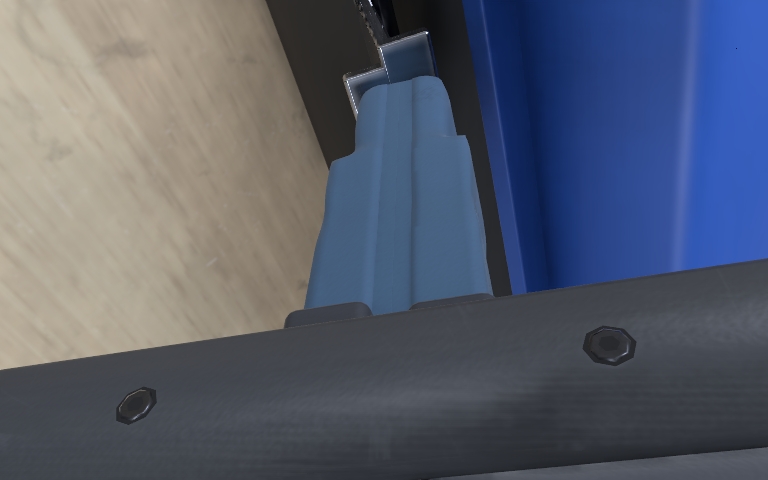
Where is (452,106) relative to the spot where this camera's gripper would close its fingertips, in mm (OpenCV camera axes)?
(16, -13, 49)

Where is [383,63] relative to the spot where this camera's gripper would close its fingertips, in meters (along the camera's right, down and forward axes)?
(-0.006, -0.011, -0.008)

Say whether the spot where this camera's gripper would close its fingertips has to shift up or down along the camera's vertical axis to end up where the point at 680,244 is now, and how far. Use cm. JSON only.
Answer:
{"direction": "down", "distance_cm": 3.1}

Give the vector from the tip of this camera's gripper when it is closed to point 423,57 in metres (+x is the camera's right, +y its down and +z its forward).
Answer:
(0.003, -0.012, -0.007)

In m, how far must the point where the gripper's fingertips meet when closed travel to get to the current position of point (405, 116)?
0.020

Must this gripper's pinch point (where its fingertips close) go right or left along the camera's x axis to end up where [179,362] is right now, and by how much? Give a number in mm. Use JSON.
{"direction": "left", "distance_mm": 30}

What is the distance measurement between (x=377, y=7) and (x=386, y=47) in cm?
4.2

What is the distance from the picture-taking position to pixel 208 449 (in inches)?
2.41

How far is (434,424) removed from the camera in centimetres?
5.7

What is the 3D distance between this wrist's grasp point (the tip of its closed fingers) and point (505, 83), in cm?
3.2

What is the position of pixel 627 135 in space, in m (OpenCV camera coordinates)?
(0.061, -0.026, 0.154)

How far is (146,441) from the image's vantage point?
64 mm

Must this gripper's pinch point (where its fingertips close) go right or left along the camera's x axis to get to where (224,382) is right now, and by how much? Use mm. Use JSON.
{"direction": "left", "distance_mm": 24}

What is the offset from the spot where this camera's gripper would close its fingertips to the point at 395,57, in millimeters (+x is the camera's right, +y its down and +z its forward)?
(-4, -12, -8)

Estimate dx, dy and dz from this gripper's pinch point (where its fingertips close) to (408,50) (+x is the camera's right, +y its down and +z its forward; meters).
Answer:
(-0.001, -0.014, -0.009)

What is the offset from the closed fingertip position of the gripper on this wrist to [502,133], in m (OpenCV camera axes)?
(0.027, 0.000, 0.021)

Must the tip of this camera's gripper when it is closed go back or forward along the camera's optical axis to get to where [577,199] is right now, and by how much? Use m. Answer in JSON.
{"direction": "forward", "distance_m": 0.032}

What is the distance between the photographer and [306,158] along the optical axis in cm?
29.2
